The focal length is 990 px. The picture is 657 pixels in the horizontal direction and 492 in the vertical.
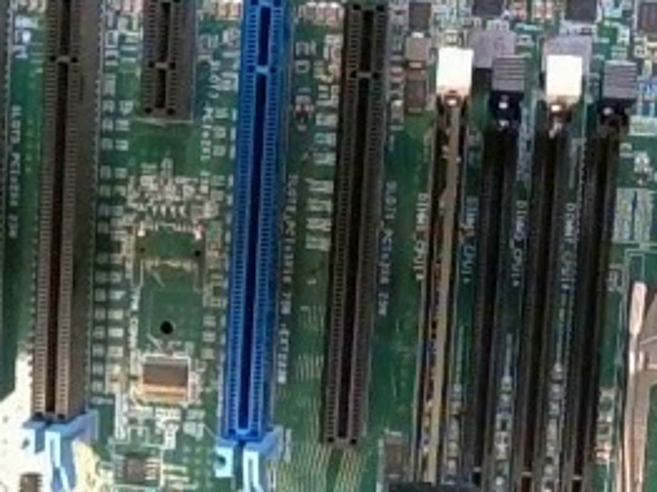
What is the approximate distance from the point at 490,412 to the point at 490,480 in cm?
1.4

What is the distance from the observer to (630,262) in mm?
200

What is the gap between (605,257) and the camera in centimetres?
19.7

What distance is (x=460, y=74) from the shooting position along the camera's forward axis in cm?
18.6

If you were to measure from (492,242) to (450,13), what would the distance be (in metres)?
0.047

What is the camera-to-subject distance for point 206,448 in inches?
8.40

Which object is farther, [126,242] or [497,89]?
[126,242]

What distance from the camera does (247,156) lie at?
7.88 inches

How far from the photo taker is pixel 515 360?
0.202 m

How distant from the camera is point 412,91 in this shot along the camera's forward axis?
202 millimetres

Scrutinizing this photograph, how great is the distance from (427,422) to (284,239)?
0.048 m

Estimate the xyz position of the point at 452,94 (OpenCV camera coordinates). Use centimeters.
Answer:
(2.4, -2.9, 18.9)

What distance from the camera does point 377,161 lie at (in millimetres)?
200

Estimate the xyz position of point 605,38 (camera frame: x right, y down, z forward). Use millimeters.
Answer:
(56, -42, 198)

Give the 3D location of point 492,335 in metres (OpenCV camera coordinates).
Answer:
(0.034, 0.018, 0.202)

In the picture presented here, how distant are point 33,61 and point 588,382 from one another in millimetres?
134

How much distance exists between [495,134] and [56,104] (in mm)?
88

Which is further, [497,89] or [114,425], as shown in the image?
[114,425]

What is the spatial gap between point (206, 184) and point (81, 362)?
0.153 ft

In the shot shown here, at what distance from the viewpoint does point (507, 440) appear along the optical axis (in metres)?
0.203
